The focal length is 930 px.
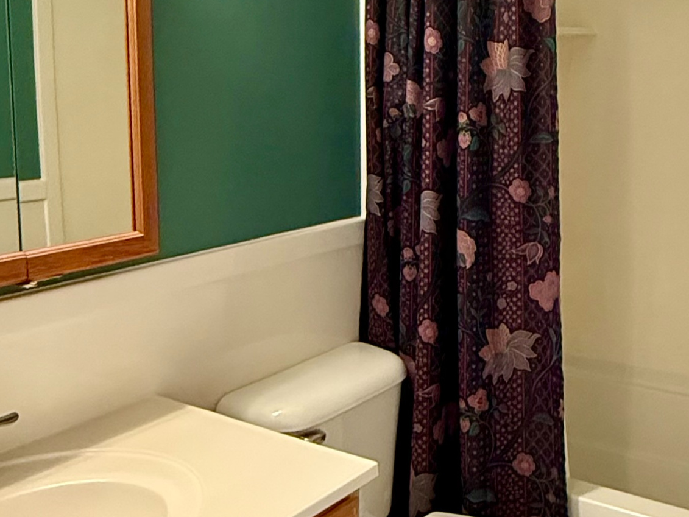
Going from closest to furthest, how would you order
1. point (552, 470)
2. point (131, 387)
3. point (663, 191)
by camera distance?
point (131, 387), point (552, 470), point (663, 191)

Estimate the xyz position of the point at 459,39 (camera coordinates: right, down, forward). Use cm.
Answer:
(25, -47, 197)

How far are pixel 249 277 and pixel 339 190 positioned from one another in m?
0.37

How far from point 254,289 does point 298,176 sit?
29 cm

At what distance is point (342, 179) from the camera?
223 centimetres

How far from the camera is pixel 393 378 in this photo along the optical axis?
2101 millimetres

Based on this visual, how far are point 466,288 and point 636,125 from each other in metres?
0.97

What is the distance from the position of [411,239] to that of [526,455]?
1.81ft

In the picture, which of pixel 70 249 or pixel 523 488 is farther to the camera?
pixel 523 488

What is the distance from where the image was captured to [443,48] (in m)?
2.02

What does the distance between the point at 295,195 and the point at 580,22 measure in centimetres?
116

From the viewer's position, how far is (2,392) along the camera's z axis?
1.53m

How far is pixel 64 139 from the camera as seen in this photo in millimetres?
1586

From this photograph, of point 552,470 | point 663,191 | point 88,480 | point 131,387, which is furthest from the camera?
point 663,191

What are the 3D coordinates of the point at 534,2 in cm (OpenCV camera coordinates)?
(40, -54, 192)

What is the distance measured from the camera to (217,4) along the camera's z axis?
184 cm

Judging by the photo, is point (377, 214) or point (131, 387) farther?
point (377, 214)

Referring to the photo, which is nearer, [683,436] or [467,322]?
[467,322]

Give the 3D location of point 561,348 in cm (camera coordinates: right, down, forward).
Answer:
(49, 20, 207)

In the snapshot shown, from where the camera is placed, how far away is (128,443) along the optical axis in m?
1.59

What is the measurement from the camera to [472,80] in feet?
6.46

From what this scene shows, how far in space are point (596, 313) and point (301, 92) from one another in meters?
1.29

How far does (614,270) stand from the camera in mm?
2788
